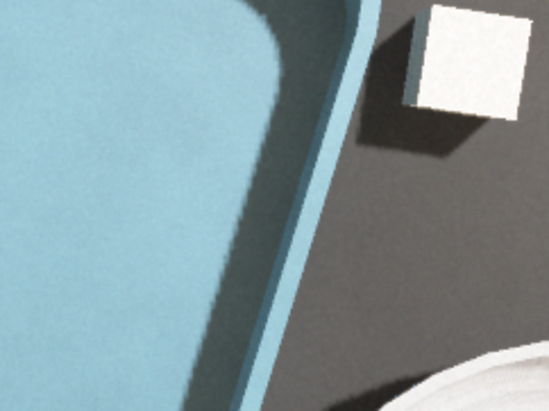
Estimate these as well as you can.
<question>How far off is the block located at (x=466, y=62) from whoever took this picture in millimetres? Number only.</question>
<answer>219</answer>
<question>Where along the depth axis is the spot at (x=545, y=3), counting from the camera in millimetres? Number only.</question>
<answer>240</answer>
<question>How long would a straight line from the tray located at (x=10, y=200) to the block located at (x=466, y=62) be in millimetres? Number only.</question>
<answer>116</answer>
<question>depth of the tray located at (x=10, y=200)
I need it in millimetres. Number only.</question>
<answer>240</answer>
